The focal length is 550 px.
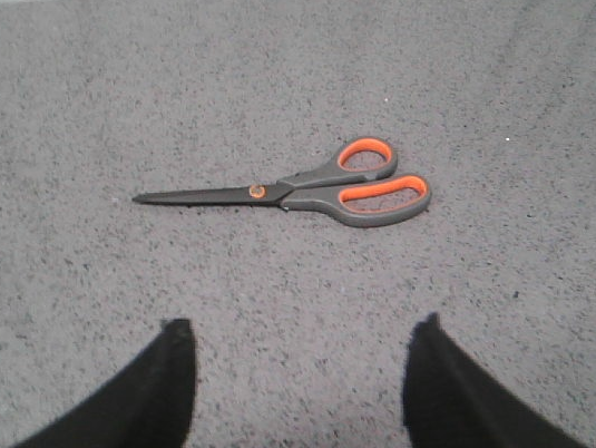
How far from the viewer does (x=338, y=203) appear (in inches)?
14.26

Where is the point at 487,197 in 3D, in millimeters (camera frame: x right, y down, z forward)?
(135, -19, 392)

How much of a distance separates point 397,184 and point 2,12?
37.7cm

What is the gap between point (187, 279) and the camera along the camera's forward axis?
1.087 ft

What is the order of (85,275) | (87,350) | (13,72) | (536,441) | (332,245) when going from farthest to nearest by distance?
(13,72), (332,245), (85,275), (87,350), (536,441)

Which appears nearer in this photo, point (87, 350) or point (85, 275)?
point (87, 350)

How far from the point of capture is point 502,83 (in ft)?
1.57

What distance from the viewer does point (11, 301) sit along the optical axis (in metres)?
0.31

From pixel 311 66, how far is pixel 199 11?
0.412ft

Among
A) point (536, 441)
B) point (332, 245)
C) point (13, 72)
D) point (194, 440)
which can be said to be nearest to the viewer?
point (536, 441)

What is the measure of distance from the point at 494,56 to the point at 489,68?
2.2 cm

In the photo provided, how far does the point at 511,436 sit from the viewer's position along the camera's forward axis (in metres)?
0.07

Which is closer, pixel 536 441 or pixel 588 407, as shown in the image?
pixel 536 441

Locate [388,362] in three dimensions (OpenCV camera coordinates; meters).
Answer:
(0.050, 0.077, 0.308)

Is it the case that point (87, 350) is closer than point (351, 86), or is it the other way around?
point (87, 350)

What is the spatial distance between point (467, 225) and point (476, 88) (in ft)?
0.52

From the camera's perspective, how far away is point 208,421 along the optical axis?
282 millimetres

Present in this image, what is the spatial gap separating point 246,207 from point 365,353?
12.5 centimetres

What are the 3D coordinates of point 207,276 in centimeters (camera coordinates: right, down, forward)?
(-5.4, 3.2, 33.4)

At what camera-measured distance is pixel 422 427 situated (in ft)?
0.34

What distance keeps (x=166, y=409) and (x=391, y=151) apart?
0.33m

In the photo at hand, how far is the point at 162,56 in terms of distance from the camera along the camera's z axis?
0.46m

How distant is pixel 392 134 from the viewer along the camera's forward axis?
426 mm
